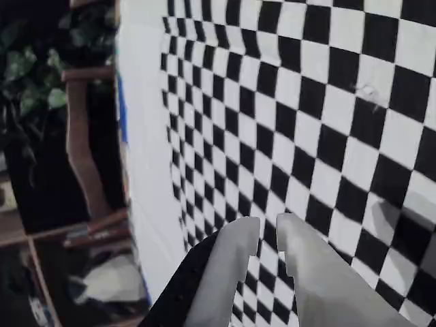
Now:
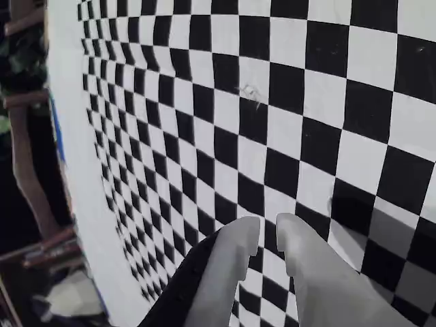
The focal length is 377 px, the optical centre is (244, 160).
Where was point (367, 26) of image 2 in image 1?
out of view
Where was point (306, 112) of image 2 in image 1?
[429, 121]
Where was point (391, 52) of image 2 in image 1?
out of view
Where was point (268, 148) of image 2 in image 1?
[380, 154]
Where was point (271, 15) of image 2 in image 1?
[401, 17]
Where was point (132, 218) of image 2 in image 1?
[201, 210]
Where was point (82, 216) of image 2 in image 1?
[138, 200]
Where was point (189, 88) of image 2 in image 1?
[297, 81]
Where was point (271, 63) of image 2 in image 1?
[396, 66]
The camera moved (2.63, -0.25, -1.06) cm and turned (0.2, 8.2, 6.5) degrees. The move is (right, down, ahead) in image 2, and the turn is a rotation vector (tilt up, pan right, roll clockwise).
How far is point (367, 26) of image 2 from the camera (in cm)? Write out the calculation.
In image 1: out of view, so can't triangulate
Depth by eye ≈ 11.7 cm
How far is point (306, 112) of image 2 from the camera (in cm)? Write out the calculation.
In image 1: (429, 121)
Lens distortion: too large to triangulate
Depth by eye ≈ 15.1 cm
